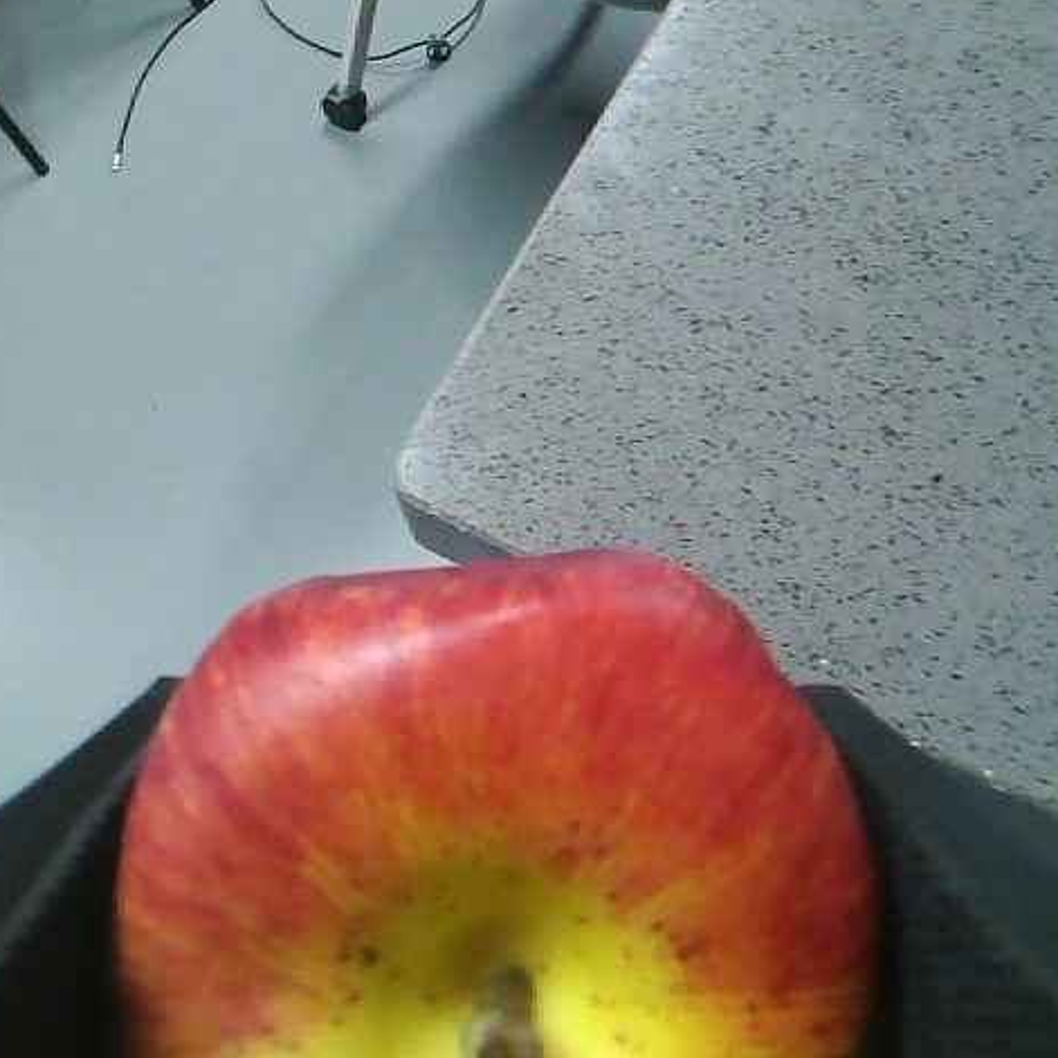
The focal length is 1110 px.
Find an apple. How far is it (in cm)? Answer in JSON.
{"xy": [497, 812], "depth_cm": 8.5}
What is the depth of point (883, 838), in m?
0.09
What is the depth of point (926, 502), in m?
0.33
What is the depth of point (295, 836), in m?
0.08
